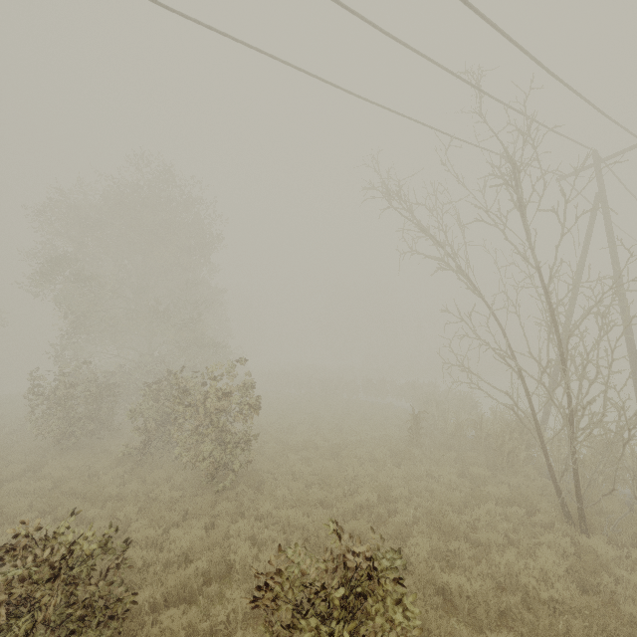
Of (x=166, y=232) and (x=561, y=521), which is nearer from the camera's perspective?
(x=561, y=521)

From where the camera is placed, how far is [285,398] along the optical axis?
2708 cm

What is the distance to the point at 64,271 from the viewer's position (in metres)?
18.2

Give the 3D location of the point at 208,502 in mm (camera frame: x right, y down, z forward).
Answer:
(-3021, 5045, 8750)

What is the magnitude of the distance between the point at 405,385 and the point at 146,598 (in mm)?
22614

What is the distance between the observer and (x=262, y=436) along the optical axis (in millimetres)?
15867

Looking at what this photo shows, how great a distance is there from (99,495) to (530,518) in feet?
40.9

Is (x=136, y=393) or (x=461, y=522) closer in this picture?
(x=461, y=522)

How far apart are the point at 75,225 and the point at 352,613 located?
88.4ft

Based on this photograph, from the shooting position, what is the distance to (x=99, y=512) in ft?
28.9

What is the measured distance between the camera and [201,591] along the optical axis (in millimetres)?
6395

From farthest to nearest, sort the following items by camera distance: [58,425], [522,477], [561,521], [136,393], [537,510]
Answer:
[136,393] → [58,425] → [522,477] → [537,510] → [561,521]

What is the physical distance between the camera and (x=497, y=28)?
6.40 metres

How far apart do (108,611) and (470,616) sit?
6003 millimetres

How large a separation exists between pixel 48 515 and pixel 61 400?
274 inches

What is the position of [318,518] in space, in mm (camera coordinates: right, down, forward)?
(-13, 5223, 8336)

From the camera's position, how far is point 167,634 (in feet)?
16.4

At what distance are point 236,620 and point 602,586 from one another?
660cm

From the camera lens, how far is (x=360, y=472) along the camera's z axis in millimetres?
10859

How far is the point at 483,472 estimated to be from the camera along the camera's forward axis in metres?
10.3

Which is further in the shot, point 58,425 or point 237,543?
point 58,425

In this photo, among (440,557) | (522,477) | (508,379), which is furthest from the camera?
(508,379)

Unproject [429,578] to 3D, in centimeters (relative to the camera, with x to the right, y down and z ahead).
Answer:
(215, 505, 618)
